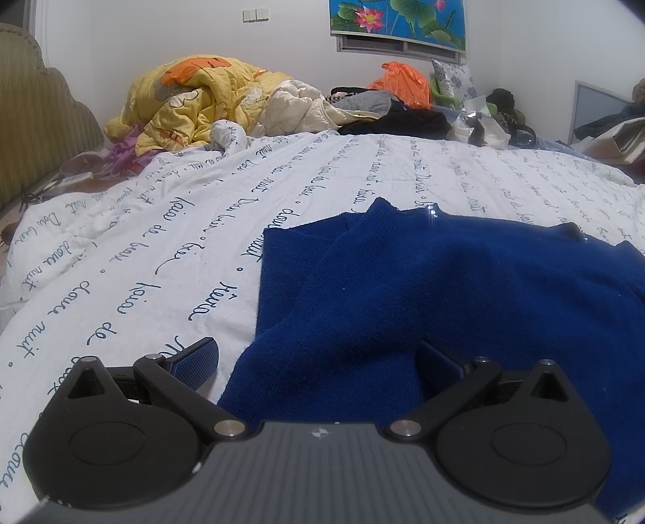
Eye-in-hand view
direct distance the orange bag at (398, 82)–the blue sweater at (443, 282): 150 cm
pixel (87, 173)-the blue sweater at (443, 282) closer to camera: the blue sweater at (443, 282)
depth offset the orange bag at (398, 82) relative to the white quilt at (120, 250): 100 cm
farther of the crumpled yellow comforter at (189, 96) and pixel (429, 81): pixel (429, 81)
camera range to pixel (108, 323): 18 cm
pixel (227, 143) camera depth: 52 cm
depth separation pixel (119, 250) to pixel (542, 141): 48 cm
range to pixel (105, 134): 68 cm
